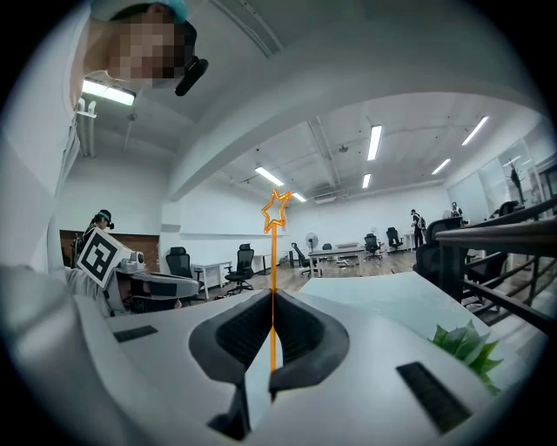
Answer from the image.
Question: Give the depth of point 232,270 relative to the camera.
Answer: 370.0 centimeters

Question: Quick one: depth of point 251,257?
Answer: 298.5 centimeters

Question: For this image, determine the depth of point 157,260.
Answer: 206.2 centimeters

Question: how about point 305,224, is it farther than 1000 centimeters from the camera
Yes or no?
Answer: no

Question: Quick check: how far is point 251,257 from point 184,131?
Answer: 303.5 centimeters

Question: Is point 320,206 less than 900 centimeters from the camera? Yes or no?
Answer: yes

